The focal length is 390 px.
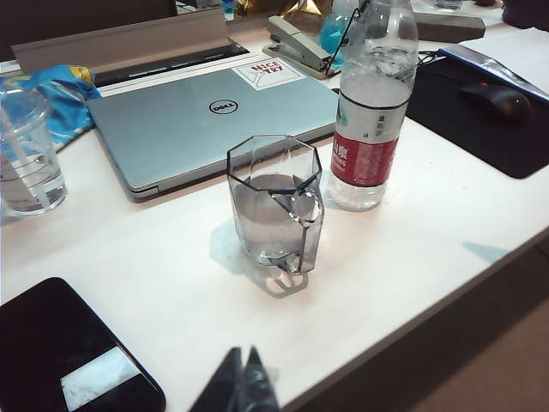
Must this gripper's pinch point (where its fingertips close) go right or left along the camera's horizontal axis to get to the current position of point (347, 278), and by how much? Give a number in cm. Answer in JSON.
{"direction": "right", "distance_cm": 7.0}

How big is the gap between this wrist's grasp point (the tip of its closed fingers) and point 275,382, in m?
0.215

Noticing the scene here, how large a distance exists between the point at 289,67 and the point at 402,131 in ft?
0.731

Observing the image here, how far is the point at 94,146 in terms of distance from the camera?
1.666ft

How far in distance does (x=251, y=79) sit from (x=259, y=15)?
1.012ft

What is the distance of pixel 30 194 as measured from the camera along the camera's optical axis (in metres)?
0.394

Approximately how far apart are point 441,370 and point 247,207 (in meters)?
0.974

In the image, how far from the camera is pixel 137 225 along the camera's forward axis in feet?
1.327

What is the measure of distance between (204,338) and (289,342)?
68 millimetres

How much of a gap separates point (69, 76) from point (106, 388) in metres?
0.446

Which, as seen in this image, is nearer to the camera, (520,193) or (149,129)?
(520,193)

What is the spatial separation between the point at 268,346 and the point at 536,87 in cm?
58.9

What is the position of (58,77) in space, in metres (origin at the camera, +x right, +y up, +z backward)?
(-0.308, 0.179, -0.540)

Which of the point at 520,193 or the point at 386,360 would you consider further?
the point at 386,360

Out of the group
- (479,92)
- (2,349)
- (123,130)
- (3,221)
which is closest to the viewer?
(2,349)

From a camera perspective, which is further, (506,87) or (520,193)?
(506,87)

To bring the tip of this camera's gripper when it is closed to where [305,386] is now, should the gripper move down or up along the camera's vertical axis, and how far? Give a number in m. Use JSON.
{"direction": "down", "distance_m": 0.094}

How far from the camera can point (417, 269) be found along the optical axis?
36.7cm

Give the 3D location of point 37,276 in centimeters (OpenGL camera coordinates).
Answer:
(-22.2, -6.3, -35.6)

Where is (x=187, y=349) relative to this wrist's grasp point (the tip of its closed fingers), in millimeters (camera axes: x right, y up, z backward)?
(-65, -74, -213)

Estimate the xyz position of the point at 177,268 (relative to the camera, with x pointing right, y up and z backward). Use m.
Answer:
(-0.098, -0.057, -0.365)

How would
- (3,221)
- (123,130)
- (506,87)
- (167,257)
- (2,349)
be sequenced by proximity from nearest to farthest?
(2,349) → (167,257) → (3,221) → (123,130) → (506,87)

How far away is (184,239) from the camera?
39.2 cm

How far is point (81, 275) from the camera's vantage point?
0.358 meters

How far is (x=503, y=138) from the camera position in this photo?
52.4cm

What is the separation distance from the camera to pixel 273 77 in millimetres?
610

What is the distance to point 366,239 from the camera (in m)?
0.395
